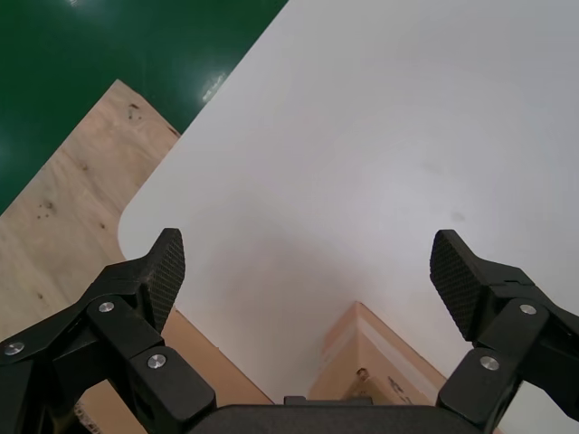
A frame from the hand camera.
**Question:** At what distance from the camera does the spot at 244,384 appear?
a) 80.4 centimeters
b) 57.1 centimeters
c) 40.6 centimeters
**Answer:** c

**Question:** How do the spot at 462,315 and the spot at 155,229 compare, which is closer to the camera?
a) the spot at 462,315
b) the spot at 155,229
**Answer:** a

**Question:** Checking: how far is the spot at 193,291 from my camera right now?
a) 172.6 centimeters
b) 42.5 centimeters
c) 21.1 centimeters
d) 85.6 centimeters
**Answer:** b

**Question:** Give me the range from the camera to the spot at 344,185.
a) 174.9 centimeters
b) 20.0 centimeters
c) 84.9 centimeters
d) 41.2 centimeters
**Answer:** d

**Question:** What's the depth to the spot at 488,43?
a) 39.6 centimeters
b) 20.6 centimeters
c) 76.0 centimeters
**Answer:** a

